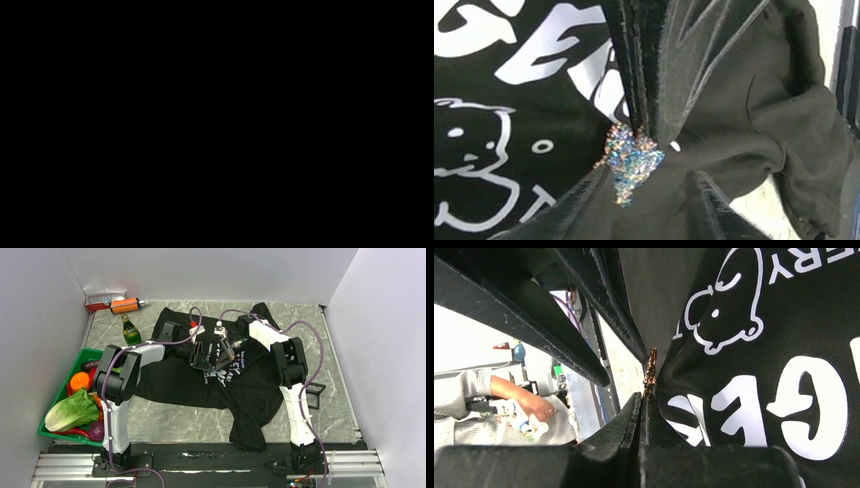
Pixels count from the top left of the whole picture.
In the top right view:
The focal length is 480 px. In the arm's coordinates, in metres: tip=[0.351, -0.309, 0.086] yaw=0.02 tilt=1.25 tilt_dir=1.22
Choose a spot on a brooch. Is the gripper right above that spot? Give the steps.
Brooch: pixel (629, 158)
Spot straight below the gripper: (623, 181)
Offset right in the picture ≈ 0.001 m
Offset up in the picture ≈ 0.007 m
Picture right, in the arm's axes = (cos(yaw), sin(yaw)) = (cos(0.02), sin(0.02)) = (1.000, 0.020)
Picture up, in the arm's axes = (-sin(yaw), cos(yaw)) = (-0.020, 1.000)
Move = offset right * picture right + offset up * picture up = 0.001 * (1.000, 0.020) + 0.007 * (-0.020, 1.000) = (0.001, 0.007) m
Target = tip + move = (0.351, -0.309) + (0.001, 0.007) = (0.352, -0.302) m
Distance to move = sqrt(0.001^2 + 0.007^2) = 0.007 m
Lined up (within 0.02 m)? 0.007 < 0.02, so yes
